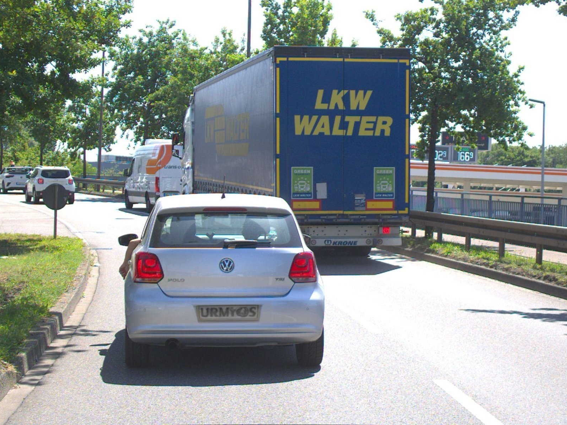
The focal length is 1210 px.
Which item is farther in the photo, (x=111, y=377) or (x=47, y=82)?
(x=47, y=82)

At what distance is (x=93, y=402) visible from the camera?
28.2ft

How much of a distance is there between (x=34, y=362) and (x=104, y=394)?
115 cm

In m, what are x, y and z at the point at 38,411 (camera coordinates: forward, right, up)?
(8.31, -1.68, -1.35)

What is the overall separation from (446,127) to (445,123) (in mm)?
93

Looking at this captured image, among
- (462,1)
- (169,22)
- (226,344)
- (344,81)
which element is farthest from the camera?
(169,22)

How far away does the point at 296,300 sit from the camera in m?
9.56

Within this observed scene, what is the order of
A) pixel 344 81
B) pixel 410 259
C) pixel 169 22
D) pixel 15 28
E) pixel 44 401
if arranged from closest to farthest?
pixel 44 401 < pixel 15 28 < pixel 344 81 < pixel 410 259 < pixel 169 22

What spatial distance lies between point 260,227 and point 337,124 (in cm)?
1200

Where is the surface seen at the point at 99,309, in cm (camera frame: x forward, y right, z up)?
(1467, -223, -117)

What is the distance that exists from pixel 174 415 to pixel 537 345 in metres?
4.92

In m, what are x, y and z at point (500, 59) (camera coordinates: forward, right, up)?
(27.24, 4.87, 3.41)

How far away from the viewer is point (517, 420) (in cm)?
810

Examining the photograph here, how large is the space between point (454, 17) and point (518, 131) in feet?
9.92

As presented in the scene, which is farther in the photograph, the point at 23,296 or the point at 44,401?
the point at 23,296

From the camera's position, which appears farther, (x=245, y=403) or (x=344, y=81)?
(x=344, y=81)

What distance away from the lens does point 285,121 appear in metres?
22.0

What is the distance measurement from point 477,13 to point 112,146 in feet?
149

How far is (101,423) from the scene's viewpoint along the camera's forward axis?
7.74m

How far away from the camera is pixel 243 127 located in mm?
27281

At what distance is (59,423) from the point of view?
7735 millimetres

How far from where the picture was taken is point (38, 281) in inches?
647

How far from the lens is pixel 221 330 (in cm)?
944
